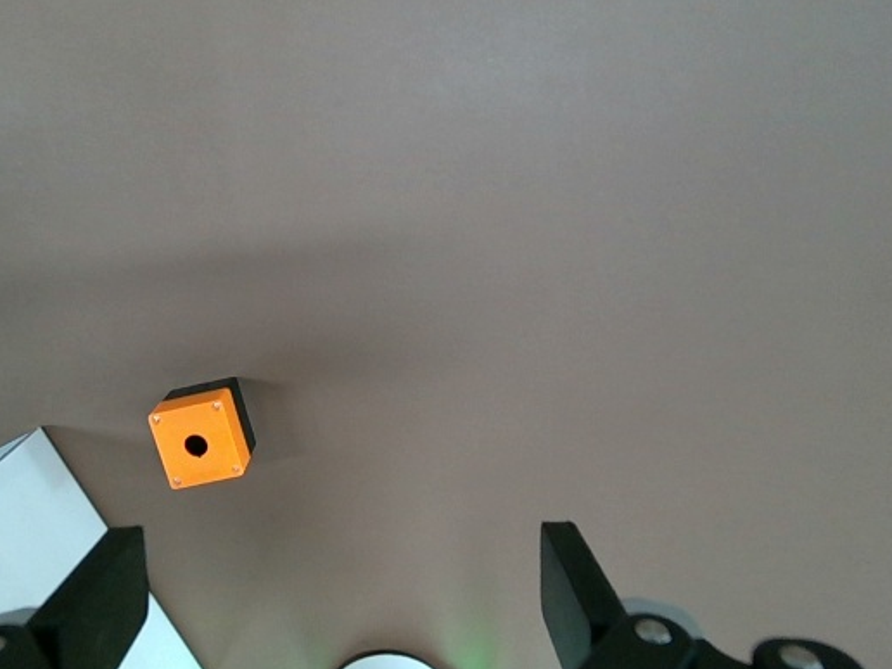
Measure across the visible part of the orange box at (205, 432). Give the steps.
Real size ≈ 8.3 cm
Opposite edges: (158, 445), (247, 422)
Size in pixels = √((247 − 158)² + (445 − 422)²) = 92 px
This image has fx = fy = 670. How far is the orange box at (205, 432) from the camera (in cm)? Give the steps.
Distance from the camera = focal length × real size ÷ size in pixels = 670 × 8.3 ÷ 92 = 60.4 cm
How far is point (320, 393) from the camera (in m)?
0.67
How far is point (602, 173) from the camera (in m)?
0.62
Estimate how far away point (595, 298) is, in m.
0.65
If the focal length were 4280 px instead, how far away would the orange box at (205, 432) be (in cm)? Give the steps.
Distance from the camera = focal length × real size ÷ size in pixels = 4280 × 8.3 ÷ 92 = 386.1 cm
